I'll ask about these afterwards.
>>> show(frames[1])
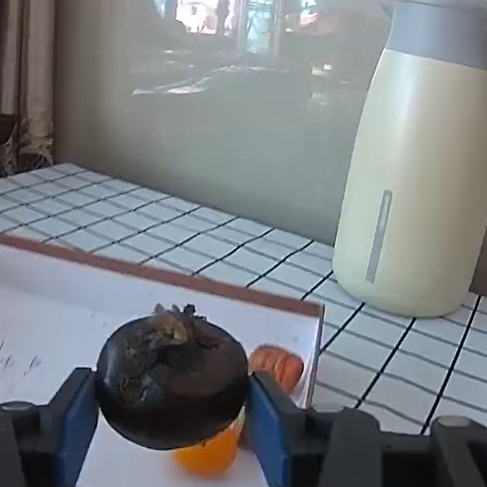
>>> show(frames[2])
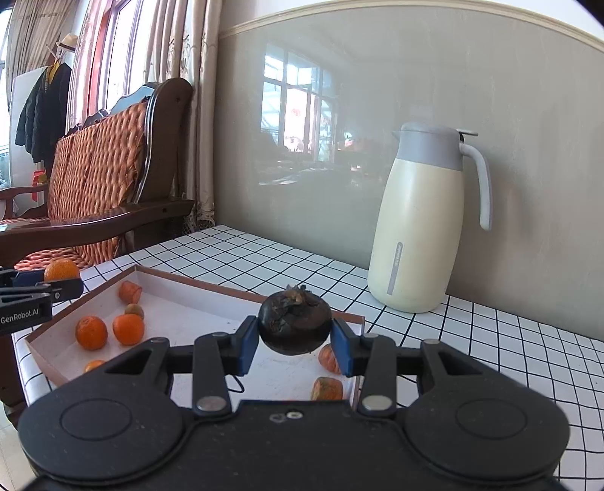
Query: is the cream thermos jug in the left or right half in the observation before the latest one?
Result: right
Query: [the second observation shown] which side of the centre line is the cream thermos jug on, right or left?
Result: right
